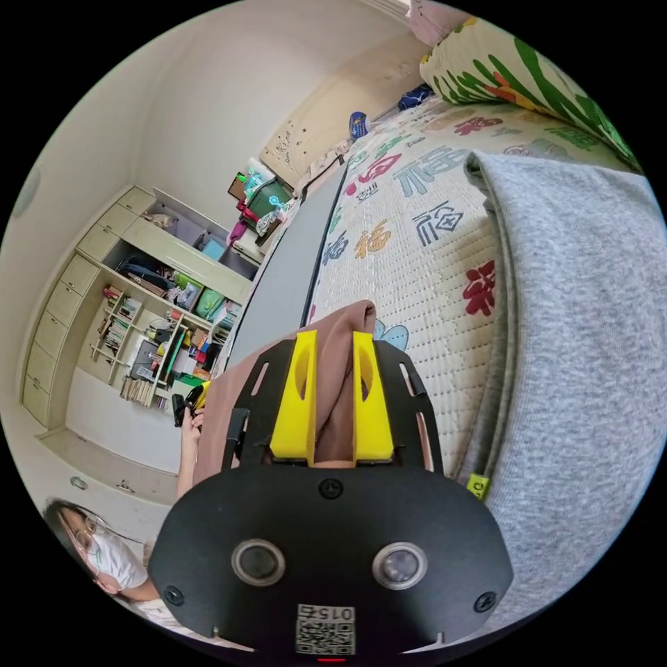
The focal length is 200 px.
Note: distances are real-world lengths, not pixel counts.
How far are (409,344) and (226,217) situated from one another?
138.48 inches

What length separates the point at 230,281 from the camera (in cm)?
291.7

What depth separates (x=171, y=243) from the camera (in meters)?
2.25

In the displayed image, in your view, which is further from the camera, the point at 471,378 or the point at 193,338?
the point at 193,338

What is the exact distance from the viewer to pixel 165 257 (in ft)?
7.16

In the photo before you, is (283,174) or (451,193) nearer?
(451,193)

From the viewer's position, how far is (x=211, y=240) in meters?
2.82

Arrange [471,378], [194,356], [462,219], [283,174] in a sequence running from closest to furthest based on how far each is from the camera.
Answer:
[471,378], [462,219], [283,174], [194,356]

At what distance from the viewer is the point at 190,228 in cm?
262.7

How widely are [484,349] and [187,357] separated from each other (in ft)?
11.28

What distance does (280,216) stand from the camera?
1834mm

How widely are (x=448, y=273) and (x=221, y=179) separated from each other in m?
3.30

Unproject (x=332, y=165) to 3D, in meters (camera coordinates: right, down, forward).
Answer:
(-0.020, -1.512, 1.318)

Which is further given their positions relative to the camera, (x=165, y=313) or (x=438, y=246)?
(x=165, y=313)

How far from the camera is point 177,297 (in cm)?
238.8

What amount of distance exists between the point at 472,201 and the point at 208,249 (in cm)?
377.6

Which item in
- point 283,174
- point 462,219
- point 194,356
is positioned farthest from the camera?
point 194,356

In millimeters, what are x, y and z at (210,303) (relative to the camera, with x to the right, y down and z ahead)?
(-1942, -559, 2701)

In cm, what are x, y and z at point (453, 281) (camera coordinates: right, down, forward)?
(13.5, -6.7, 19.6)

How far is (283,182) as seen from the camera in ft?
6.42

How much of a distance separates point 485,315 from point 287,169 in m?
2.70

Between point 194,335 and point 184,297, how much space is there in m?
0.59

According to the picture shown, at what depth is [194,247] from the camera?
2.71m
